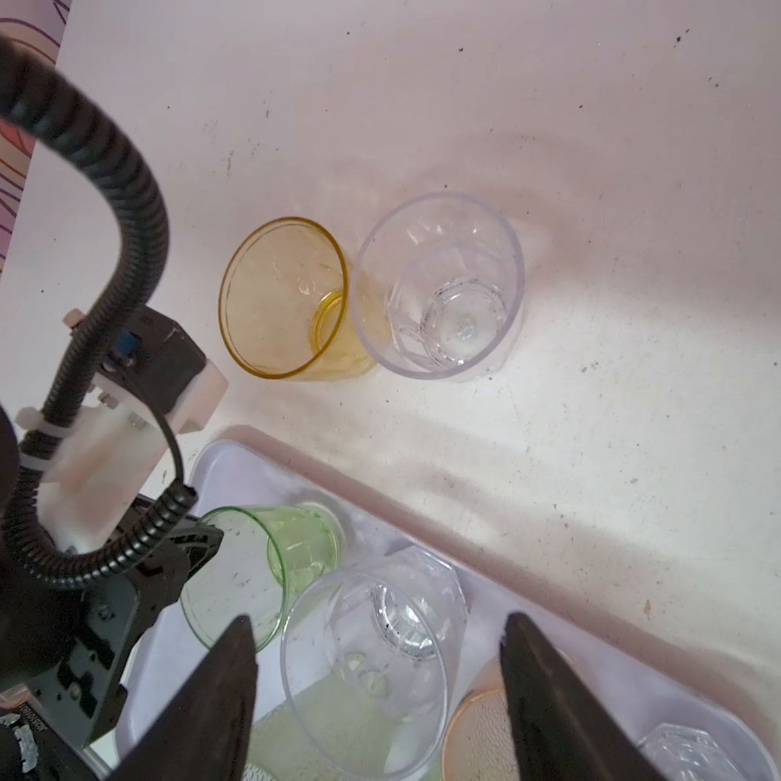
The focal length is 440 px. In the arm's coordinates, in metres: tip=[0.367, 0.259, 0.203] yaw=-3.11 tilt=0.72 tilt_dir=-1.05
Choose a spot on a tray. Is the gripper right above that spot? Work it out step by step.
Tray: pixel (642, 698)
Spot straight below the gripper: (495, 528)
Offset right in the picture ≈ 0.073 m
Offset up in the picture ≈ -0.076 m
Picture right, in the arm's axes = (cos(yaw), sin(yaw)) = (cos(-3.11), sin(-3.11)) = (-1.000, -0.032)
Picture up, in the arm's axes = (-sin(yaw), cos(yaw)) = (0.032, -1.000)
Move = offset right × picture right + offset up × picture up = 0.073 × (-1.000, -0.032) + (-0.076) × (0.032, -1.000) = (-0.075, 0.074) m
Goal = tip + move = (0.367, 0.259) + (-0.075, 0.074) = (0.292, 0.333) m
Length of the move = √((-0.075)² + 0.074²) = 0.105 m
Lined up (within 0.02 m)? 0.105 ≥ 0.02, so no
